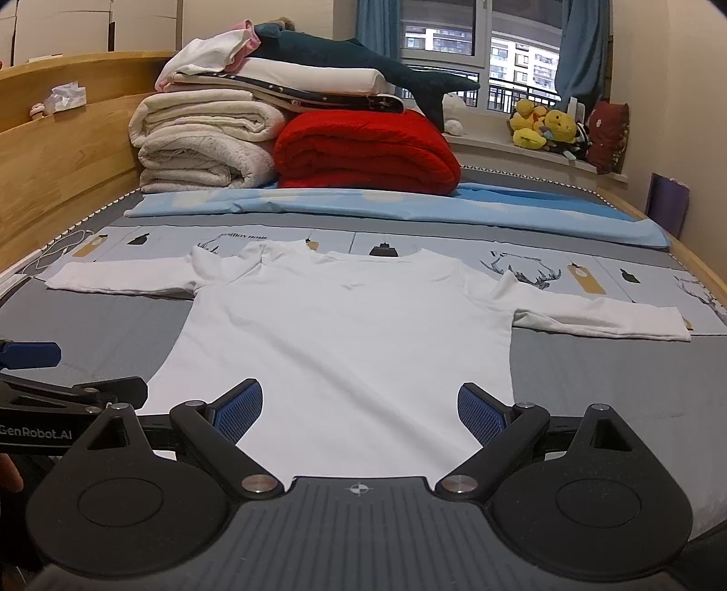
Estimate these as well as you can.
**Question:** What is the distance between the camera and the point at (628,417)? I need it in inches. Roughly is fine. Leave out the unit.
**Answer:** 13

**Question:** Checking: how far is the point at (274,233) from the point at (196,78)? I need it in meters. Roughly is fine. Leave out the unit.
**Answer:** 0.71

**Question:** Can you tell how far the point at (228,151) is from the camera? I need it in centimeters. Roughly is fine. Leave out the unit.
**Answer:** 92

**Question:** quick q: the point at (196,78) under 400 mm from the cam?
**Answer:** nope

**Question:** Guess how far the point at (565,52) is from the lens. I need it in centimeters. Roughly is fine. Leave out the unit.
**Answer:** 137

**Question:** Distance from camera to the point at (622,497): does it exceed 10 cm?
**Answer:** nope

